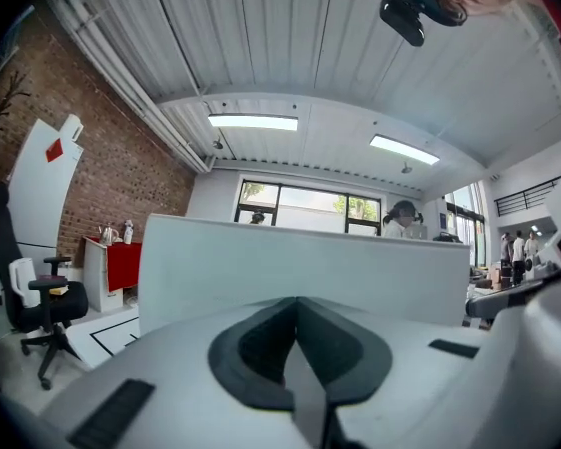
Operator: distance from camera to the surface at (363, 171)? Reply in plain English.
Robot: The surface at (363, 171) appears at a camera distance of 2898 mm.
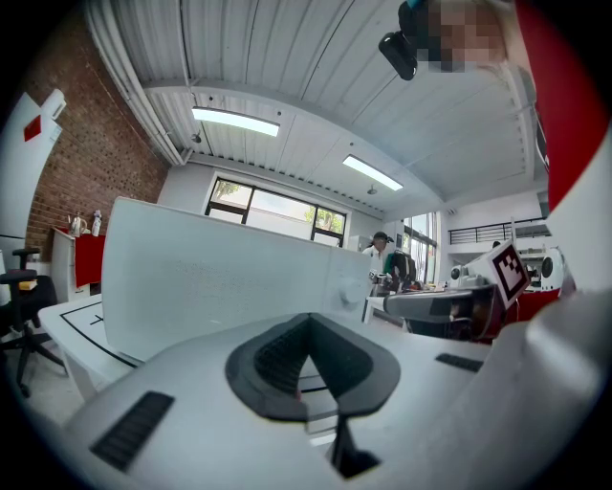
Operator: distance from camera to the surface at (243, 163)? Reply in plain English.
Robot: The surface at (243, 163) appears at a camera distance of 2744 mm.
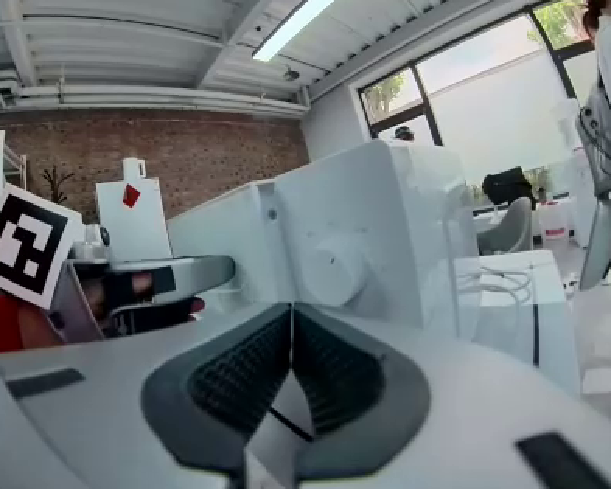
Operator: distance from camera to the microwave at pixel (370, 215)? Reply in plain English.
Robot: The microwave at pixel (370, 215) appears at a camera distance of 126 mm.
